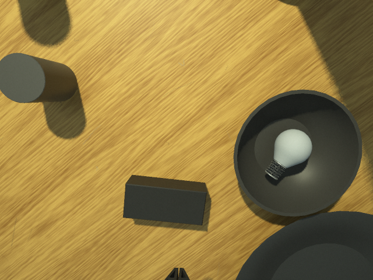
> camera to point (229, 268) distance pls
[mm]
257 millimeters
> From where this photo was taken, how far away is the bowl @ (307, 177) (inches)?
9.0 inches
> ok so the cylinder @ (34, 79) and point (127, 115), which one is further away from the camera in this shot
point (127, 115)
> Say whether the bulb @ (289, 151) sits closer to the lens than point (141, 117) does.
yes
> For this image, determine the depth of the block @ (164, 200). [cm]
21.7 centimeters
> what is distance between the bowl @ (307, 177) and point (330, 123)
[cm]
5.5 centimeters
